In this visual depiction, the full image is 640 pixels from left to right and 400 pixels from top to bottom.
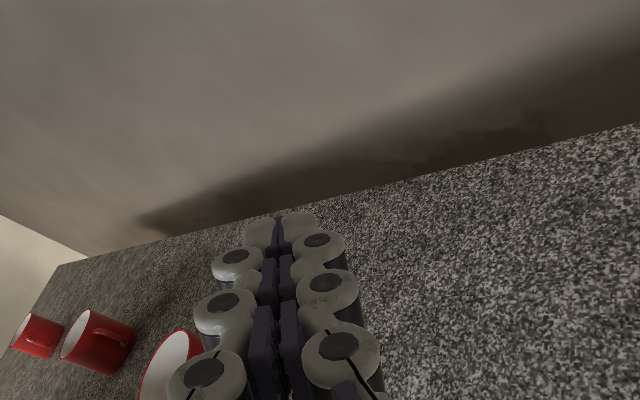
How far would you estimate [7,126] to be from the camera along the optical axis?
5.285ft

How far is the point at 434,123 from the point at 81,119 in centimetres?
104.8

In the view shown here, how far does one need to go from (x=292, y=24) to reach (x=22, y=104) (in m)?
1.057

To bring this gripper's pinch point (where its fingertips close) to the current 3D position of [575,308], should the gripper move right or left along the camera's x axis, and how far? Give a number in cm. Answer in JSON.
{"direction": "right", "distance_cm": 20.2}

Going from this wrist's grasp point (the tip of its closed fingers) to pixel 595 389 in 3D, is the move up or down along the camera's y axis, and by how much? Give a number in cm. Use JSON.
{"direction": "down", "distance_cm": 10.5}

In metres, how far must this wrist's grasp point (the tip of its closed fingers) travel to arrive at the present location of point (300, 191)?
1.194

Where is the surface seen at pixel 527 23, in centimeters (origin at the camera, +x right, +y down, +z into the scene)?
(29.6, -25.2, 66.6)

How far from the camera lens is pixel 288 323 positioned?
10.0cm

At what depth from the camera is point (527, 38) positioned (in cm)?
68.7

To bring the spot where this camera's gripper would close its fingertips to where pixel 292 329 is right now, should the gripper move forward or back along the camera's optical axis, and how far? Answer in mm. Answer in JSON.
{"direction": "back", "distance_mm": 50}

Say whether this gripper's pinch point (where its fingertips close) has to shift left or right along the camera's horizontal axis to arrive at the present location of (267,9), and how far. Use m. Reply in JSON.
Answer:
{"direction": "left", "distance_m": 0.078}

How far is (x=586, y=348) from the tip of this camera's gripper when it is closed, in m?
0.281

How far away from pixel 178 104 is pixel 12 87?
0.583m

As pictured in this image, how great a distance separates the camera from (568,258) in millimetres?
373

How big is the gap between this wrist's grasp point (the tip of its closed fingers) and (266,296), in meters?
0.032

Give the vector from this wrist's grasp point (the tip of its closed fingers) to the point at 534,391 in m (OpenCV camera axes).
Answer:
(0.167, 0.118, 0.191)

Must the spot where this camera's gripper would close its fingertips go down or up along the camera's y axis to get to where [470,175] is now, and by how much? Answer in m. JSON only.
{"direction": "up", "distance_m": 0.048}

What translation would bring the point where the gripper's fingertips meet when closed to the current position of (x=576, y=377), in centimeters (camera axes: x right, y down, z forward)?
(18.9, 10.2, 17.6)

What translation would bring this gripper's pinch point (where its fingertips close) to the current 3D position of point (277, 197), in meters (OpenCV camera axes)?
(-0.119, -0.029, 1.275)

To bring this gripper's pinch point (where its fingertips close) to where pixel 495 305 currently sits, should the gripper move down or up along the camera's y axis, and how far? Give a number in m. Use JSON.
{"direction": "down", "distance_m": 0.069}
